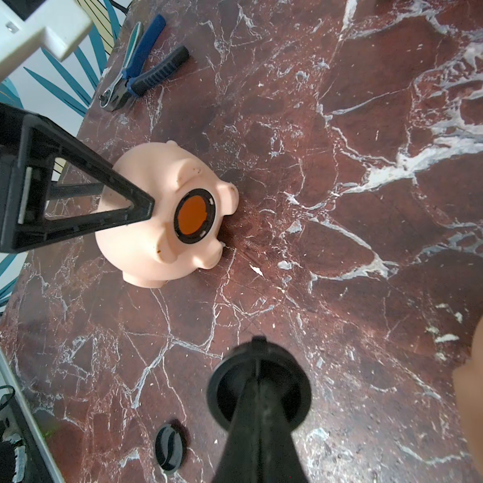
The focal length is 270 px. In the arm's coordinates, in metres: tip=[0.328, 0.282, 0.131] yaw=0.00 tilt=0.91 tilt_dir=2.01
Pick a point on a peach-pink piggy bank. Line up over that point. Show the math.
Peach-pink piggy bank: at (157, 248)
Going straight down, the gripper lands at: (339, 366)
Gap right in the picture: about -0.110 m
Gap up in the picture: about 0.075 m
Picture right, in the arm's axes = (cos(yaw), sin(yaw)) = (cos(0.00), sin(0.00)) = (1.000, 0.000)
Picture up, in the arm's axes = (-sin(yaw), cos(yaw)) = (0.000, 1.000)
Move = gap right * picture right + gap up * picture up = -0.110 * (1.000, 0.000) + 0.075 * (0.000, 1.000) = (-0.110, 0.075) m
Target = tip + move = (0.328, 0.282) + (-0.110, 0.075) = (0.218, 0.357) m
Length of the move = sqrt((-0.110)^2 + 0.075^2) = 0.133 m
Lined up already (within 0.02 m)? 0.133 >= 0.02, so no
